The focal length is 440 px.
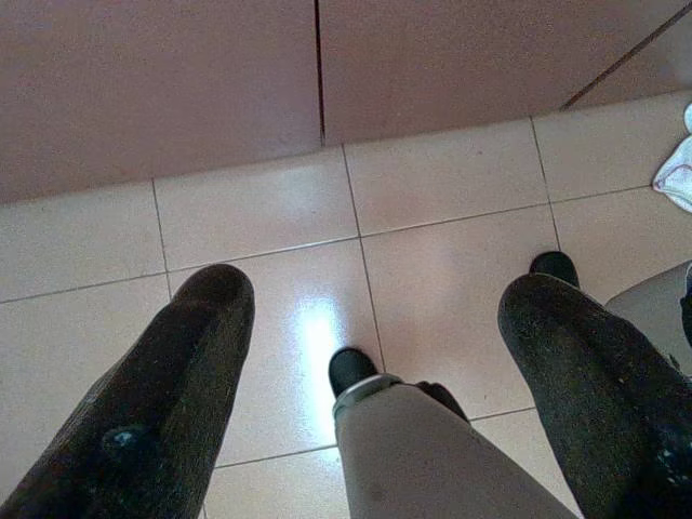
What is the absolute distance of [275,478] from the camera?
0.637 m

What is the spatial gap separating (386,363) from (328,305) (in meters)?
0.124

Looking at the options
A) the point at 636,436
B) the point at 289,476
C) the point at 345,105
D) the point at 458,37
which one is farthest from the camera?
the point at 289,476

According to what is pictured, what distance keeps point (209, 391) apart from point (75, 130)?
482 mm

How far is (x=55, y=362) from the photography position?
64.2 cm

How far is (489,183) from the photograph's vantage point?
67.3cm

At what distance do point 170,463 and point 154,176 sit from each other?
639mm

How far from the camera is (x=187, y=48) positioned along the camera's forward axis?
1.151 feet

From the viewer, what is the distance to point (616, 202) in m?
0.675

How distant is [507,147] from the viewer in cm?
67.6

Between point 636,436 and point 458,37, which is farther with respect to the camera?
point 458,37

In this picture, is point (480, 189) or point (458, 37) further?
point (480, 189)

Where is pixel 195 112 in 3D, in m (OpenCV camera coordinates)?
(-0.161, -0.149, 0.457)

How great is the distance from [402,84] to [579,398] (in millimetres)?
459

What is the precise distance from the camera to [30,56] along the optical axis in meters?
0.329

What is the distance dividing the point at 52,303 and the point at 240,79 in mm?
477

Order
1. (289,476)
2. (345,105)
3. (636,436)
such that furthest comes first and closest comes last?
(289,476)
(345,105)
(636,436)

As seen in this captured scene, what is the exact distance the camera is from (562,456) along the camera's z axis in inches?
3.19

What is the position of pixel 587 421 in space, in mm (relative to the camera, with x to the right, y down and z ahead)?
(40, 27, 72)

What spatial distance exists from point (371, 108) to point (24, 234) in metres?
0.548

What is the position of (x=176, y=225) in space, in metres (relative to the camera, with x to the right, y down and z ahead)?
(-0.260, -0.046, 0.662)

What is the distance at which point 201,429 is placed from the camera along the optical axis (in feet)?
0.230
